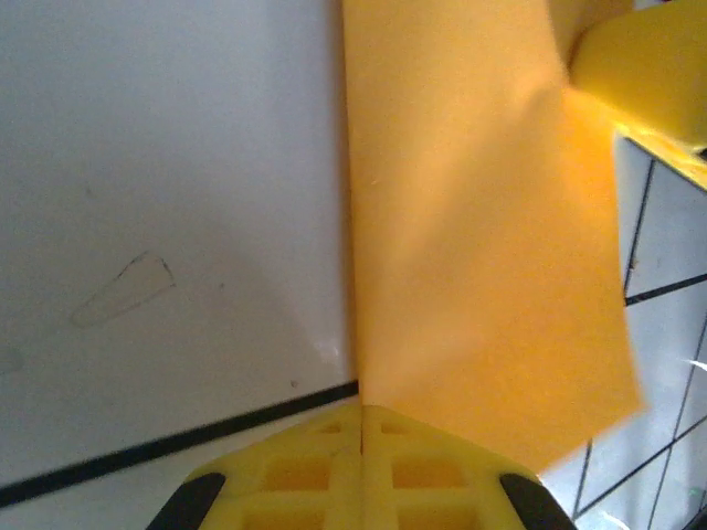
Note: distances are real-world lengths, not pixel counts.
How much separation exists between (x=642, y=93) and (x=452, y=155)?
4.6 centimetres

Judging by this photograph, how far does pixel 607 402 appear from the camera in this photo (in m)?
0.174

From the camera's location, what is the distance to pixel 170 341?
0.073 metres

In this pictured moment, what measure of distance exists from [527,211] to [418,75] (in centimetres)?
5.0

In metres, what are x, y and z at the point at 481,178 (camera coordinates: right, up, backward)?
(0.031, 0.021, -0.103)

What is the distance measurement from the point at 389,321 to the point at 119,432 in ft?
0.183

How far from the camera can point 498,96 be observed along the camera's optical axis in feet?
0.329

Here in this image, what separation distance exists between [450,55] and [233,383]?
0.078 metres

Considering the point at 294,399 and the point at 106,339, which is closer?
the point at 106,339

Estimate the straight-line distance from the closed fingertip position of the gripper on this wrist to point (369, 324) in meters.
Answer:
0.022

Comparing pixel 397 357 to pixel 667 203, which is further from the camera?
pixel 667 203

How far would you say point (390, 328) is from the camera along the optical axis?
0.323ft

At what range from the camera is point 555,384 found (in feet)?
0.474

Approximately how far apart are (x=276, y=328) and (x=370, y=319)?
22 millimetres

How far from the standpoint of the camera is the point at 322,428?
0.260 feet

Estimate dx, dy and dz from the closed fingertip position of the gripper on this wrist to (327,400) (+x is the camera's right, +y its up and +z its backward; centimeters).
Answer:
(-0.7, 0.5, -0.1)

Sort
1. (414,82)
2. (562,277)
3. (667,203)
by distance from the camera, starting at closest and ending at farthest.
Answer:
(414,82)
(562,277)
(667,203)

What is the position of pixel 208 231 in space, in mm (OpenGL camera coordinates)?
(-23, 6, -72)

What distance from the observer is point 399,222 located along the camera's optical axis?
93mm

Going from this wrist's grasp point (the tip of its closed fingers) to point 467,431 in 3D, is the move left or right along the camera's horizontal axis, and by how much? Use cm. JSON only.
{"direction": "right", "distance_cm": 3.1}

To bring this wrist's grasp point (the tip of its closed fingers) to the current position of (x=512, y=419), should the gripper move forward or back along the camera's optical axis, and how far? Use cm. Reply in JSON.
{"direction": "forward", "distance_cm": 4.1}

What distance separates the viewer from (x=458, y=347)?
0.113 metres

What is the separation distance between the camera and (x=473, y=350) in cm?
11.6

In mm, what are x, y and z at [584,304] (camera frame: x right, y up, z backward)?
(76, -12, -142)

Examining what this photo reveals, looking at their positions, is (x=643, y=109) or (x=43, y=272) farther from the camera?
(x=643, y=109)

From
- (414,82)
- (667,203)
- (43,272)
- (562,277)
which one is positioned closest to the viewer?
(43,272)

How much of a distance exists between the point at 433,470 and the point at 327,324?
0.034 meters
